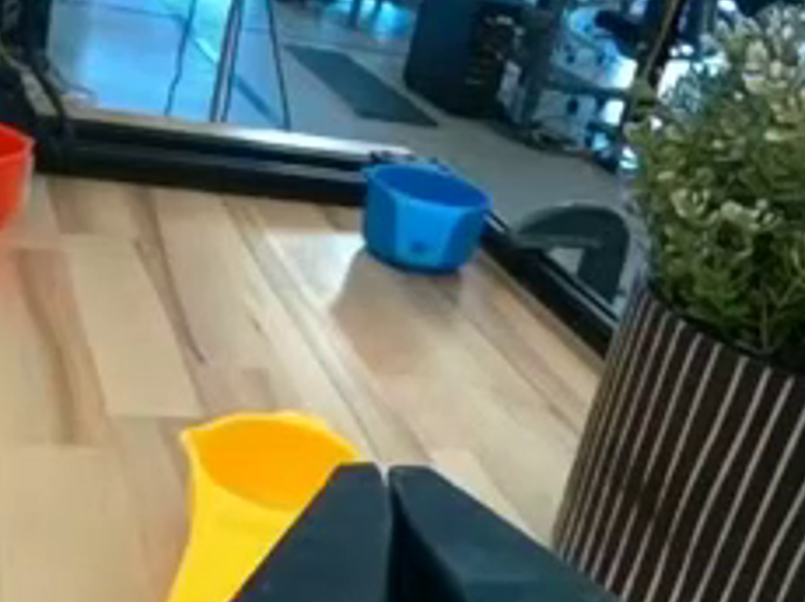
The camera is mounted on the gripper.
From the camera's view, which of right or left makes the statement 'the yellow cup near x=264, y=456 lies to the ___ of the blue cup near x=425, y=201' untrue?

right

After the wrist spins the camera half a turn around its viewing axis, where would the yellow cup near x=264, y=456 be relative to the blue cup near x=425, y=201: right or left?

right

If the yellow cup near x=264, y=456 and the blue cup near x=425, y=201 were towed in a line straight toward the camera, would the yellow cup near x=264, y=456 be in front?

yes

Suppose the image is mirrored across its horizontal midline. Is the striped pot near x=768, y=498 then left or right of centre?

right

